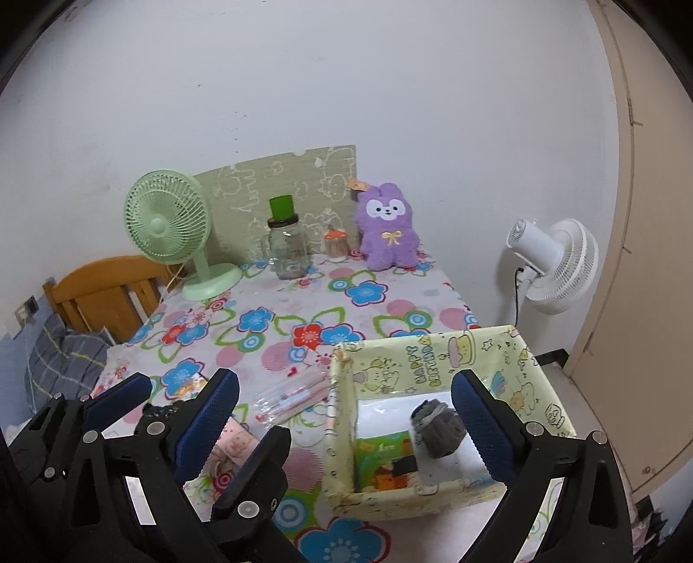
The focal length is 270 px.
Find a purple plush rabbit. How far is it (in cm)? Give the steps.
Position in the image: (389, 226)
Edges: (357, 228), (412, 219)
Span in pixels = √((412 − 357)² + (228 − 219)²) = 56 px
Physical span ≈ 12.9 cm
Distance = focal length × physical span ÷ span in pixels = 270 × 12.9 ÷ 56 = 62.2 cm
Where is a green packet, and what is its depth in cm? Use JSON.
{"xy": [381, 464], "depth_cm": 20.4}
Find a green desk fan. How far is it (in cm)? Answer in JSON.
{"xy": [167, 217], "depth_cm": 42.7}
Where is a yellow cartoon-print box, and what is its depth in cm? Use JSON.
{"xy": [438, 355], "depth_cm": 25.8}
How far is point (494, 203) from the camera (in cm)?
66.6
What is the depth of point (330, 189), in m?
0.645
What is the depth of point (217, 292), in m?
0.591
